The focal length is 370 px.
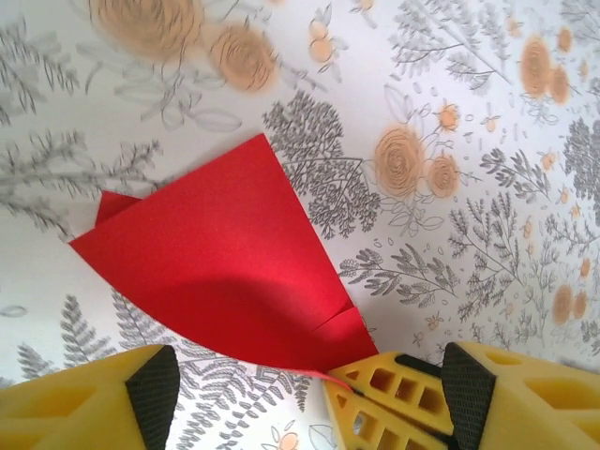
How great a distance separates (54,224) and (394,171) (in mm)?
169

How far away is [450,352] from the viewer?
89 mm

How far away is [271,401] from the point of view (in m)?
0.18

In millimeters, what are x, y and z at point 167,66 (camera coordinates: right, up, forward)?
(-54, 63, 144)

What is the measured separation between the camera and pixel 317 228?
0.19m

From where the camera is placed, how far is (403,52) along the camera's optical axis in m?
0.21

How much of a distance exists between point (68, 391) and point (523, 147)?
1.070 ft

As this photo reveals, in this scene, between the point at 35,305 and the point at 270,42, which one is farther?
the point at 270,42

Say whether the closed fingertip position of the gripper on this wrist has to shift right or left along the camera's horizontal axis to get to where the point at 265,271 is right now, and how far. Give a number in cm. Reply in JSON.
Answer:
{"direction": "left", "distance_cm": 1.9}

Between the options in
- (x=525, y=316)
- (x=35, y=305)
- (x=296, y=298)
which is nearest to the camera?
(x=35, y=305)

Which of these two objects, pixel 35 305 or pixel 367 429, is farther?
pixel 367 429

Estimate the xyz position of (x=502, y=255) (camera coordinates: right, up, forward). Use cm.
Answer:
(15.6, -2.3, 28.4)

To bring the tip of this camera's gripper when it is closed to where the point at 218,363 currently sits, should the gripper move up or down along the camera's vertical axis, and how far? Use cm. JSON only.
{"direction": "down", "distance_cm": 2.8}

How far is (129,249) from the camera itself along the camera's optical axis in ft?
0.46

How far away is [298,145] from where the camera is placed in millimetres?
179

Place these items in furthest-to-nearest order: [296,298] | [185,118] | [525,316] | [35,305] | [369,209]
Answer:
[525,316]
[369,209]
[296,298]
[185,118]
[35,305]

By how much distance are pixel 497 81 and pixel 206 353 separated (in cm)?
26.6

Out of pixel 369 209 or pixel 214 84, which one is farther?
pixel 369 209

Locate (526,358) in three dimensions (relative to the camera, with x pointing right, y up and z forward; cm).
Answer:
(4.8, -2.9, 7.8)

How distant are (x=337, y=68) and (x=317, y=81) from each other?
0.01 metres

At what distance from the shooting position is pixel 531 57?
28.5cm

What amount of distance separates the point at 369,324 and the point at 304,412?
2.36 inches

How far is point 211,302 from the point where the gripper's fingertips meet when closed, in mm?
78

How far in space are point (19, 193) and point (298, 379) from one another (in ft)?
0.48

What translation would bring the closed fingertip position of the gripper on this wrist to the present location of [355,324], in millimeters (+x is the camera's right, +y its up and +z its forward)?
(27, -21, 110)

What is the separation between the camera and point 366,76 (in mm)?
198

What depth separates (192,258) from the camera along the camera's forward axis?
0.15 m
